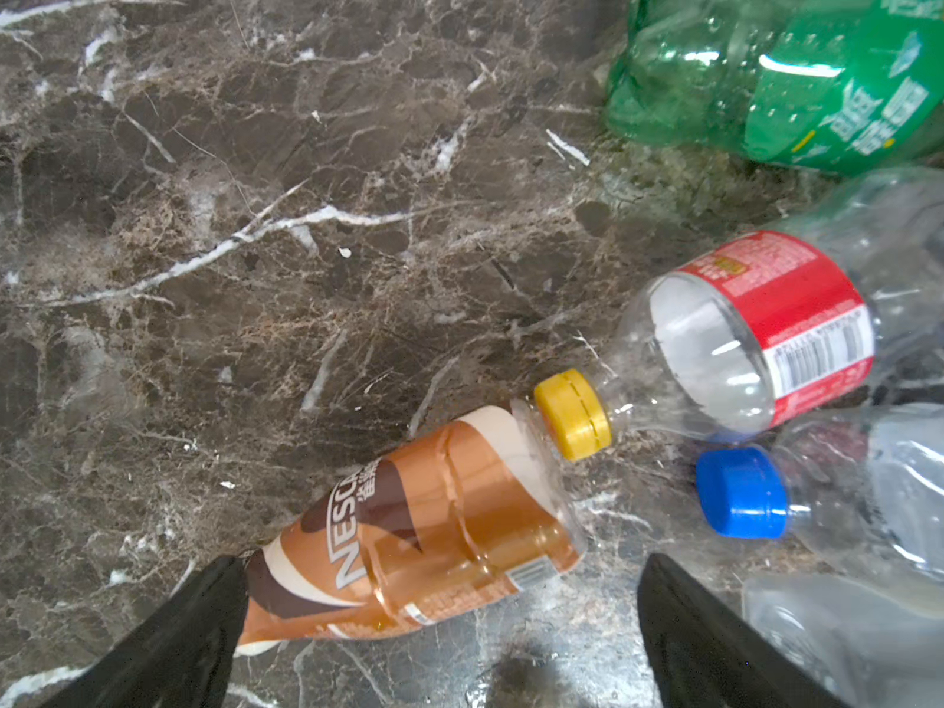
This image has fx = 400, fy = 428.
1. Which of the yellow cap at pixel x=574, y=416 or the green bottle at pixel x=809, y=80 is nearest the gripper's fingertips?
The yellow cap
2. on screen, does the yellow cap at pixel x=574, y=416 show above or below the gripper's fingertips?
Above
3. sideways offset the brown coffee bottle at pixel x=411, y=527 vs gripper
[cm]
Left: 0.8 cm
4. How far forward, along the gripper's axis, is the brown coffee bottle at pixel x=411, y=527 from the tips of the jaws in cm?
3.0 cm
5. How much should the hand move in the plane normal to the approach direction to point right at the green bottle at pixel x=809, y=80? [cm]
Right: 12.8 cm; up: 10.5 cm
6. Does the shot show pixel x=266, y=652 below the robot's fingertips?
Yes
